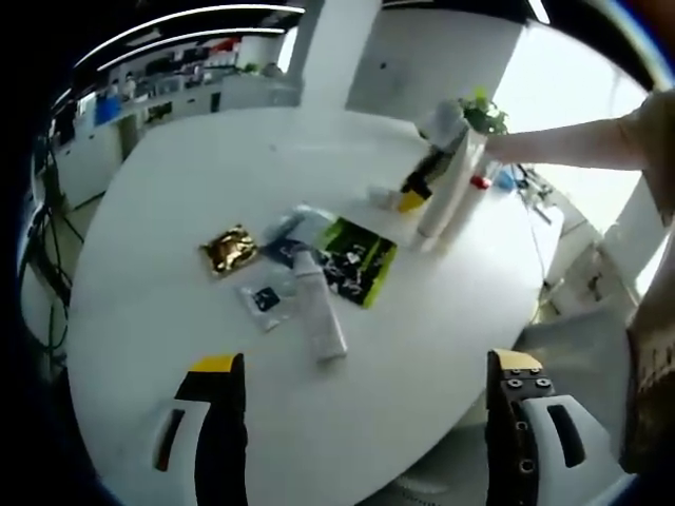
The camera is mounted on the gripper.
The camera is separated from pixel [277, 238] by 26.4 centimetres.
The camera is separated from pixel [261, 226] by 27.3 centimetres.
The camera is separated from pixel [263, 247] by 25.0 centimetres.
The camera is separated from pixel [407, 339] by 21.7 centimetres.
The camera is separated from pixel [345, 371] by 18.1 centimetres.
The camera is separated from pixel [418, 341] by 21.9 centimetres.
